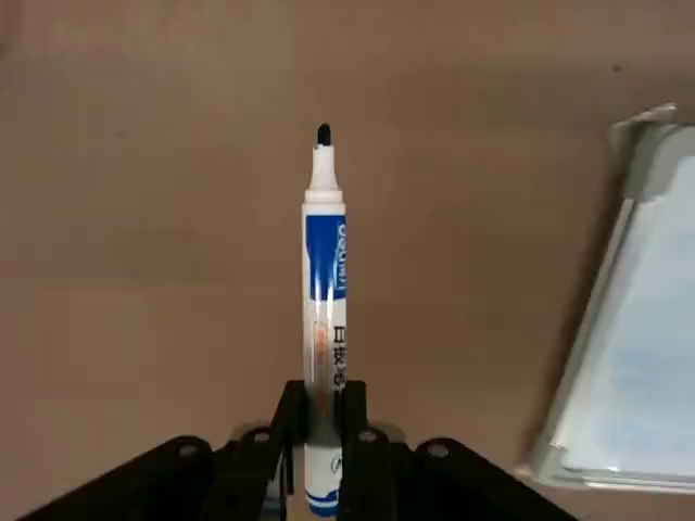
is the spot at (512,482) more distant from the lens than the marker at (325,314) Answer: nope
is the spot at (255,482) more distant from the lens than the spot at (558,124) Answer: nope
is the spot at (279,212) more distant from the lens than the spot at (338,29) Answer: yep
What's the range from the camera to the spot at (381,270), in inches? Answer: 11.8
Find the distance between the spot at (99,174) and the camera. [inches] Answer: 10.9
